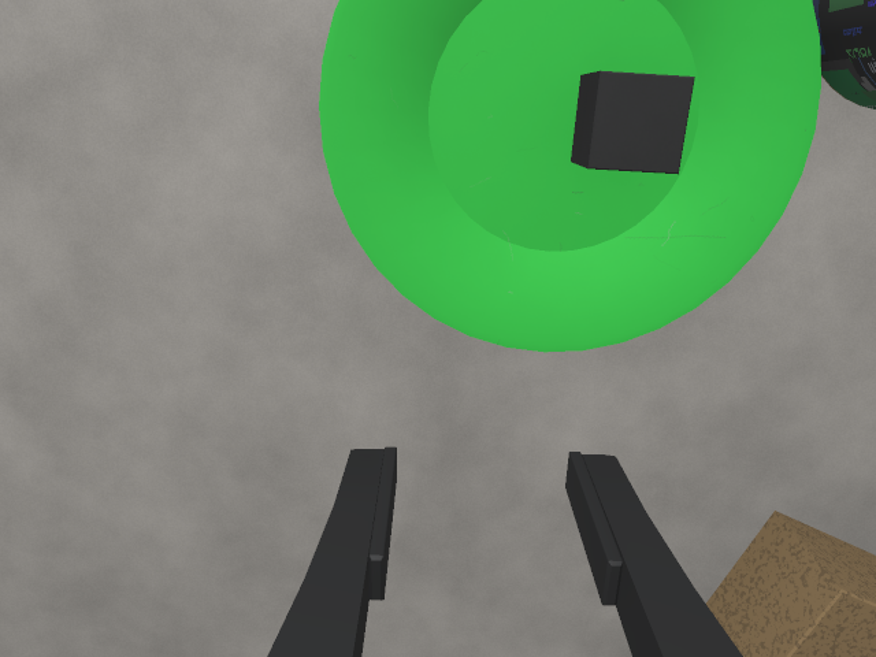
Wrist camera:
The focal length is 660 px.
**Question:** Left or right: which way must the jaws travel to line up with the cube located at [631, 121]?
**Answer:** right

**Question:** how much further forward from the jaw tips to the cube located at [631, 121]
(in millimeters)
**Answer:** 117 mm

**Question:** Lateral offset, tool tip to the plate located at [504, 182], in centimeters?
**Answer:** right 1.7 cm

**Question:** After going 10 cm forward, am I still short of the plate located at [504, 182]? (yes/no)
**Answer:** yes

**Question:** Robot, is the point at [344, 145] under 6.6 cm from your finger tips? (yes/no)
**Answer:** no

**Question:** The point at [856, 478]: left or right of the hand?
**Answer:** right

